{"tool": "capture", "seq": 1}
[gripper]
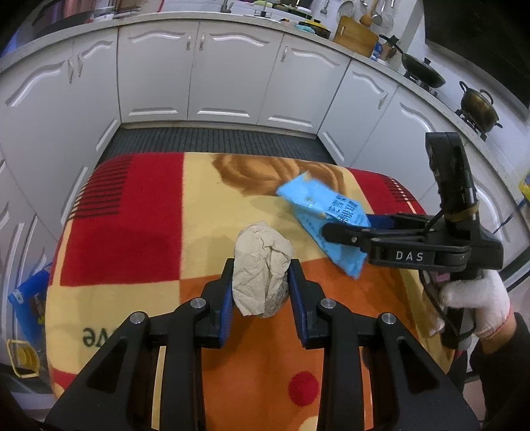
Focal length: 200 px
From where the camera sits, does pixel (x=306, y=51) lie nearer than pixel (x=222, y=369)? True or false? false
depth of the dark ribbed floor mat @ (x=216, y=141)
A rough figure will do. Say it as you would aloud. forty-five inches
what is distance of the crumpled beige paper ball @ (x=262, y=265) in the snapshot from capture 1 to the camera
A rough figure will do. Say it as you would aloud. four inches
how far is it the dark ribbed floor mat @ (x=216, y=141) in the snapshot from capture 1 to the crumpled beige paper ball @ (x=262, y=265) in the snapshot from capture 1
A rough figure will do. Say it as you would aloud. forty-six inches
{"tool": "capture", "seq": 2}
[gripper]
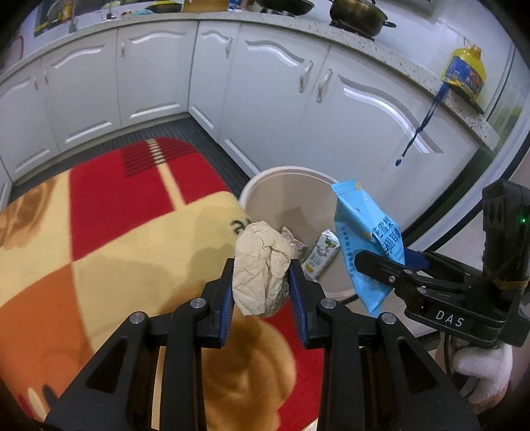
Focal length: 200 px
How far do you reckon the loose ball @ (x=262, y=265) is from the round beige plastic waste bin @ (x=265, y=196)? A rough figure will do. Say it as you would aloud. twelve inches
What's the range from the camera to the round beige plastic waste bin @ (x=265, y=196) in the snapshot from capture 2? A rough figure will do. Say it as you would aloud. sixteen inches
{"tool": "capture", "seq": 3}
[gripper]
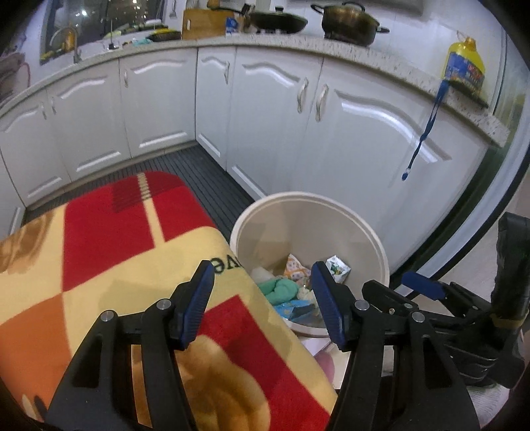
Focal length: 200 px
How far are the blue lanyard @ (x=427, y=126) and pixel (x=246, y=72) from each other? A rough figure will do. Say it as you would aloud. twenty-six inches
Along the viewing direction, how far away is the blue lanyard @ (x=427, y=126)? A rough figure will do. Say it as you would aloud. ten inches
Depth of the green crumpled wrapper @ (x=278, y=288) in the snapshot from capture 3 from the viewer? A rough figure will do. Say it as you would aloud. seventeen inches
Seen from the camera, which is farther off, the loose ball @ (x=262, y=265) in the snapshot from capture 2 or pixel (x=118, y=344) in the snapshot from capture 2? the loose ball @ (x=262, y=265) in the snapshot from capture 2
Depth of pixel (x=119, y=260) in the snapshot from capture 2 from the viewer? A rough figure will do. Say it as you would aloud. six inches
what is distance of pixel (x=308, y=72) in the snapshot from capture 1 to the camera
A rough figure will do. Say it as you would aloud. thirty-nine inches
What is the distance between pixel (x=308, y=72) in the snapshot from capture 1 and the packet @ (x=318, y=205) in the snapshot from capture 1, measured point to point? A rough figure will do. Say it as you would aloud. forty-eight inches
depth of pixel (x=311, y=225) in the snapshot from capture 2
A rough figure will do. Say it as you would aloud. twenty inches
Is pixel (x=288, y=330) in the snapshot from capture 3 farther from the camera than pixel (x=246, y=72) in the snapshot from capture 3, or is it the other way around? pixel (x=246, y=72) in the snapshot from capture 3
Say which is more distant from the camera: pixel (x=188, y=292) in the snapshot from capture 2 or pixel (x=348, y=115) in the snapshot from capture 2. pixel (x=348, y=115) in the snapshot from capture 2
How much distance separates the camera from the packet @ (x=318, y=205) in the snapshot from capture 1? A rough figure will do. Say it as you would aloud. seven inches
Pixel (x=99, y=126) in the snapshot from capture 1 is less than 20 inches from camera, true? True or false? false
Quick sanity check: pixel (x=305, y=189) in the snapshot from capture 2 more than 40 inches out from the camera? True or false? false
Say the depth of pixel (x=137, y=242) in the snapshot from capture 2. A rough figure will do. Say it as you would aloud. six inches
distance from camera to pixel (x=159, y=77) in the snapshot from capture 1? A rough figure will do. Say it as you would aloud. thirty-three inches
